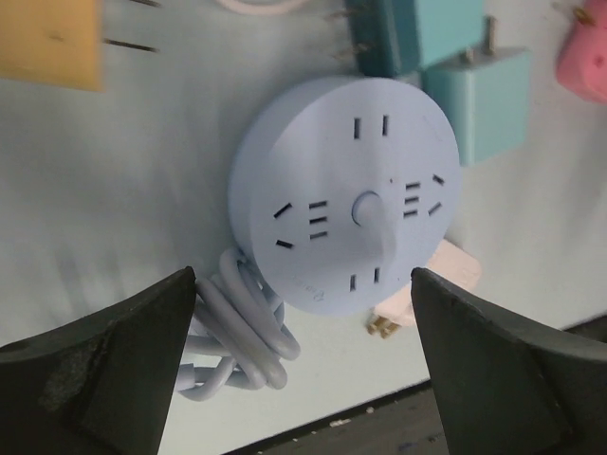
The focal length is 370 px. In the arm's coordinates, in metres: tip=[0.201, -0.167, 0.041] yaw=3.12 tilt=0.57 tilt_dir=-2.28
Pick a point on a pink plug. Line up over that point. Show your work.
Pink plug: at (582, 62)
Going straight down, the gripper lands at: (301, 274)
Error right in the image ~ 0.161 m
Error up in the image ~ 0.076 m
Image right, in the arm's axes = (cos(yaw), sin(yaw)) = (cos(3.12), sin(3.12)) = (-1.000, 0.022)
Image up, in the arm's axes = (-sin(yaw), cos(yaw)) = (-0.022, -1.000)
Move = error right * image right + error up * image up = 0.161 * (-1.000, 0.022) + 0.076 * (-0.022, -1.000) = (-0.163, -0.072) m
Target = tip + move = (0.201, -0.167) + (-0.163, -0.072) = (0.038, -0.239) m
Distance to move = sqrt((-0.163)**2 + (-0.072)**2) = 0.178 m
Lined up to begin with (within 0.02 m)? 0.178 >= 0.02, so no
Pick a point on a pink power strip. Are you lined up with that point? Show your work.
Pink power strip: at (451, 263)
Going straight down, the gripper lands at: (301, 274)
Error right in the image ~ 0.100 m
Error up in the image ~ -0.029 m (measured parallel to the ground, though from here the point appears above the landing spot)
Image right, in the arm's axes = (cos(yaw), sin(yaw)) = (cos(3.12), sin(3.12)) = (-1.000, 0.022)
Image up, in the arm's axes = (-sin(yaw), cos(yaw)) = (-0.022, -1.000)
Move = error right * image right + error up * image up = 0.100 * (-1.000, 0.022) + (-0.029) * (-0.022, -1.000) = (-0.099, 0.031) m
Target = tip + move = (0.201, -0.167) + (-0.099, 0.031) = (0.102, -0.136) m
Distance to move = sqrt((-0.099)**2 + 0.031**2) = 0.104 m
Lined up (within 0.02 m)? 0.104 >= 0.02, so no
